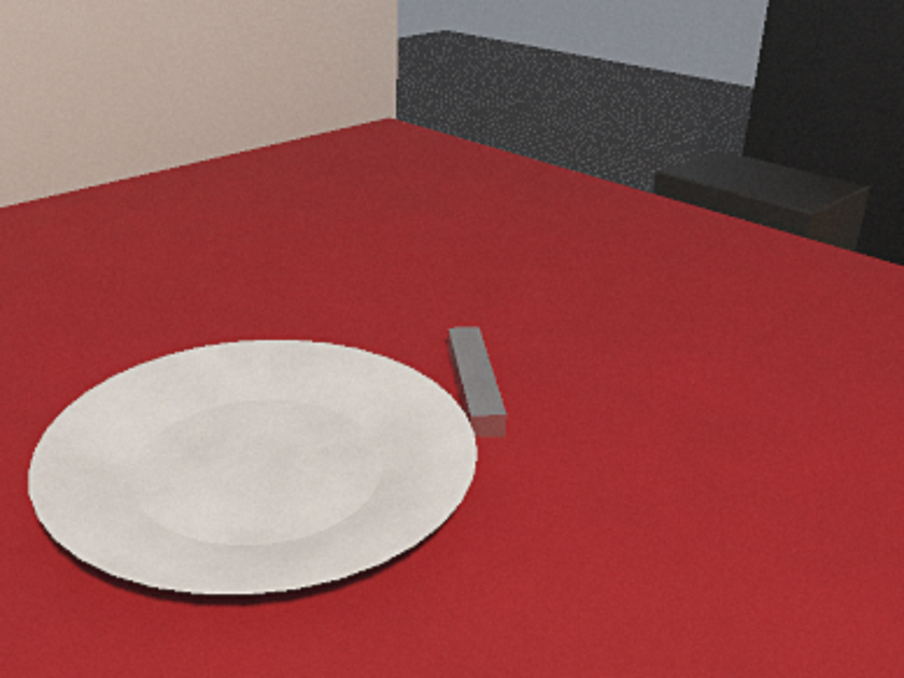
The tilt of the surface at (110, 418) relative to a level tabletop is 17°.
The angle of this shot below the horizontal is 28°.
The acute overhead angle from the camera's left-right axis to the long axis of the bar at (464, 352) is 83°.
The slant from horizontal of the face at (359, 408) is 18°.
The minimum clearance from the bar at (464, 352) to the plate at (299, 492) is 0.007 metres.
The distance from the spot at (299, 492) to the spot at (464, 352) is 0.166 metres.
